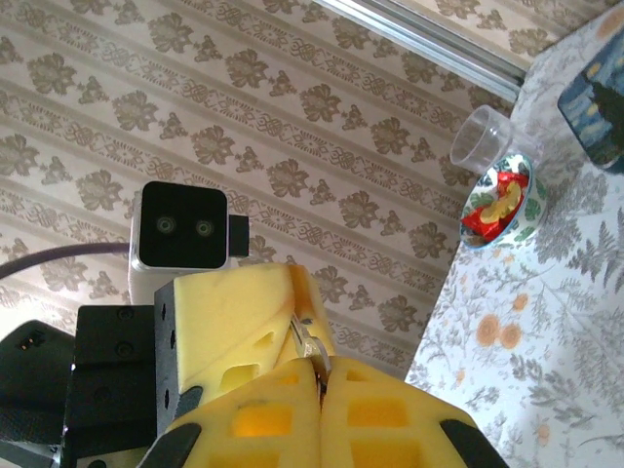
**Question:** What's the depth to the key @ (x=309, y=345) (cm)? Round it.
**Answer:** 9 centimetres

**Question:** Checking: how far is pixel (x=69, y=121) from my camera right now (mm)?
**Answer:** 607 millimetres

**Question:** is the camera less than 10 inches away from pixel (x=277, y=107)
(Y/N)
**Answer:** N

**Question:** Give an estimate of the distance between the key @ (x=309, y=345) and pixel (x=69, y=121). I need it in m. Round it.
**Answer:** 0.68 metres

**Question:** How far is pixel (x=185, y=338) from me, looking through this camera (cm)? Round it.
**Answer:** 10 centimetres

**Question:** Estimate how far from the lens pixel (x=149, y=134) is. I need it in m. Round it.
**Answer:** 0.62 metres

